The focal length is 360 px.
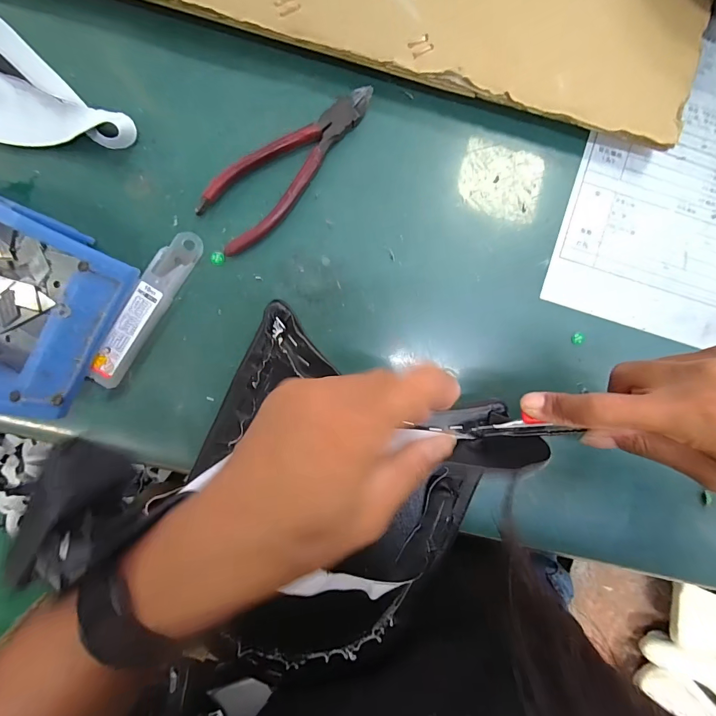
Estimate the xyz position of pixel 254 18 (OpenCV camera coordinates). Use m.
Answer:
(-0.072, -0.238, 0.253)

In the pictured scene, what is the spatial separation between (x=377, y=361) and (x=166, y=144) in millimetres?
231

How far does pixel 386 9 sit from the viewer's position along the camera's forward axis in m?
0.252

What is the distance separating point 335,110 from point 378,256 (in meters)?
0.109

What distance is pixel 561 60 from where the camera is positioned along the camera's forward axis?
25.9cm

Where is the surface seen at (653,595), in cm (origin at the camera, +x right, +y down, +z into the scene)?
(49.0, 39.2, 59.8)

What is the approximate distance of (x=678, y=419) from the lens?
0.163 m

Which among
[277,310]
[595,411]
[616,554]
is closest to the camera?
[595,411]

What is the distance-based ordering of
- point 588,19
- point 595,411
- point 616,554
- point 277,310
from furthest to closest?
1. point 616,554
2. point 588,19
3. point 277,310
4. point 595,411

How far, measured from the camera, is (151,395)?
0.907 ft

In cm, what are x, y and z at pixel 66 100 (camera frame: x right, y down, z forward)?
(-20.9, -18.5, 25.9)

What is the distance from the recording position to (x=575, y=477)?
11.26 inches

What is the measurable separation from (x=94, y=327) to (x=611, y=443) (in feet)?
1.090

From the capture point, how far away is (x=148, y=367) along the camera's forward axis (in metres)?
0.277

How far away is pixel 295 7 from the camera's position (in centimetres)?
25.3

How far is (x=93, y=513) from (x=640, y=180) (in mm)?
411

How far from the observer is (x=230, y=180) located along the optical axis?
0.885ft

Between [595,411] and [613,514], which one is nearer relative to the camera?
[595,411]

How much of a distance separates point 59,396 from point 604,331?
1.317 ft

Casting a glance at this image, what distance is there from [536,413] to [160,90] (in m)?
0.346

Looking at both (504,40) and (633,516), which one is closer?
(504,40)

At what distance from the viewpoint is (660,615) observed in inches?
23.13
